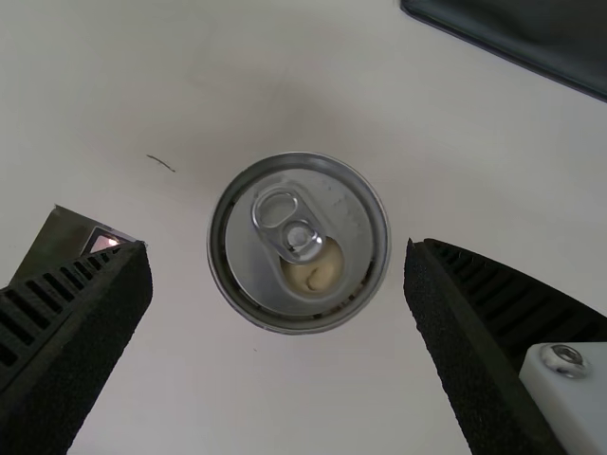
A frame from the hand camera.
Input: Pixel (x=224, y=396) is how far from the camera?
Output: Somewhere near 238 millimeters.
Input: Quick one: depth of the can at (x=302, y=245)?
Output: I'd say 248 millimeters.
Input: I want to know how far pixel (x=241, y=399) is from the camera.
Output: Close to 239 millimeters.
